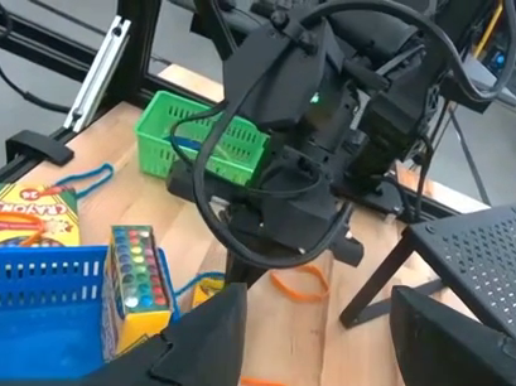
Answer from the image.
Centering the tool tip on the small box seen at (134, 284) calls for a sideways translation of 4.0 in to the left.
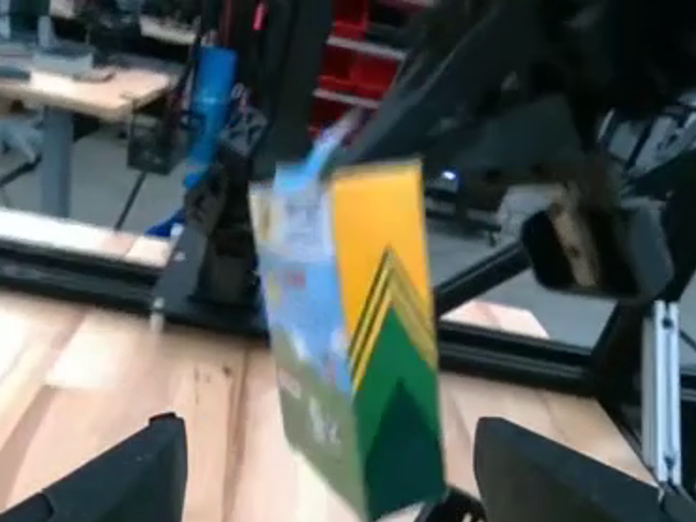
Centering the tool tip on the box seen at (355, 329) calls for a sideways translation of 0.4 in to the right.
